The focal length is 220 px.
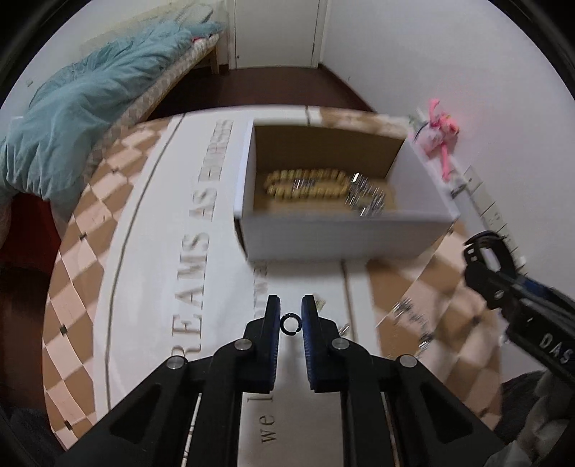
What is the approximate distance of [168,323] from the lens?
16.1 centimetres

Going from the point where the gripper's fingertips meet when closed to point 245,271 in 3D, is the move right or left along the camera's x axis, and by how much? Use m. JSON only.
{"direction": "left", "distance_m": 0.038}

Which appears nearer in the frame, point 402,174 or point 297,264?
point 297,264

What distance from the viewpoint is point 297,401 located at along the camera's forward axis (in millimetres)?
140

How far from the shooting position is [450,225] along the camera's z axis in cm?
15.6

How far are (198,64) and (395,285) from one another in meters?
2.535

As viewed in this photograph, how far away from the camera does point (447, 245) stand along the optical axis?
0.728 feet

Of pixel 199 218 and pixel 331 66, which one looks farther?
pixel 331 66

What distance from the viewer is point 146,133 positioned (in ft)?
0.984

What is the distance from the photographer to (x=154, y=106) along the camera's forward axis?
0.517m

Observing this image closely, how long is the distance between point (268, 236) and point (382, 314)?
0.400 ft

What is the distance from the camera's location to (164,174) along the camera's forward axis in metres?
0.247

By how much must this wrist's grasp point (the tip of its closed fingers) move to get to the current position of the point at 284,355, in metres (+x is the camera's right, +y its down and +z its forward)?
(-0.003, 0.052, 0.028)

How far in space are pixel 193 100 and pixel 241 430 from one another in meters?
1.775

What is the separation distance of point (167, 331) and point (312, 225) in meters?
0.148

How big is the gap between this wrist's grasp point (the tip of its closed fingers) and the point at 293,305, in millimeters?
52

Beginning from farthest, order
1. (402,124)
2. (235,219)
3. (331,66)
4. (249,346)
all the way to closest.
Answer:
1. (331,66)
2. (402,124)
3. (235,219)
4. (249,346)

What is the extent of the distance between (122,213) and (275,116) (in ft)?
0.916

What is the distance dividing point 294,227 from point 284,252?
0.040m

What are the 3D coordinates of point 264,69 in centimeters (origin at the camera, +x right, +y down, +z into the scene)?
(-24.6, -177.3, 170.6)

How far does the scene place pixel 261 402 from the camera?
0.137 metres

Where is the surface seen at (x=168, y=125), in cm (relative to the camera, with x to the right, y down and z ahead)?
(-21.7, -21.4, 31.1)

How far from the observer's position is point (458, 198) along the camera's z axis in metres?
0.677

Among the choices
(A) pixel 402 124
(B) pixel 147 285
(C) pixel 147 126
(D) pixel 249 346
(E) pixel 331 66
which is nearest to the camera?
(D) pixel 249 346

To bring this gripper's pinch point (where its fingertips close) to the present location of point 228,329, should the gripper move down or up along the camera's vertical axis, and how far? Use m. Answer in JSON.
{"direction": "down", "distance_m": 0.034}

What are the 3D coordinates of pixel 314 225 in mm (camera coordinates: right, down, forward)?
(17, -13, 146)
